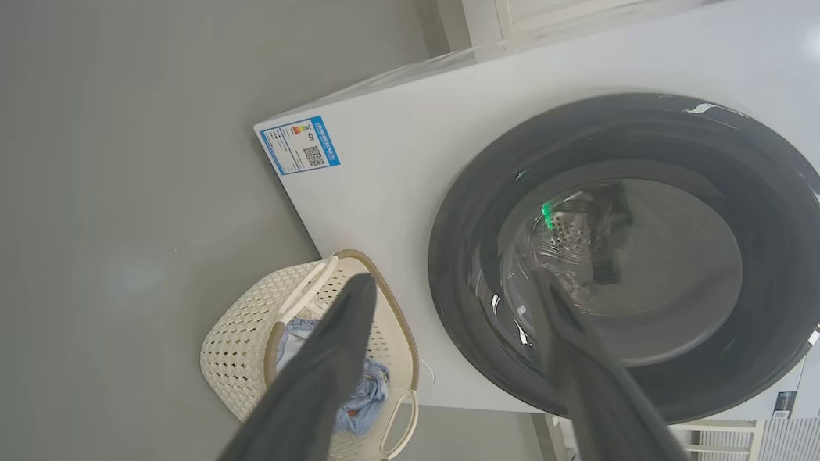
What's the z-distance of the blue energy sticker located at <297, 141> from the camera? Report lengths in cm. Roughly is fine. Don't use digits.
Fifty centimetres.
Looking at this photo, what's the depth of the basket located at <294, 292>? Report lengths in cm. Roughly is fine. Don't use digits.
Forty-two centimetres.
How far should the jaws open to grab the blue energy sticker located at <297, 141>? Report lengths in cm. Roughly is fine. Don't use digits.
Six centimetres.
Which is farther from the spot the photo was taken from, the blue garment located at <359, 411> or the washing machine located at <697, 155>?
The blue garment.
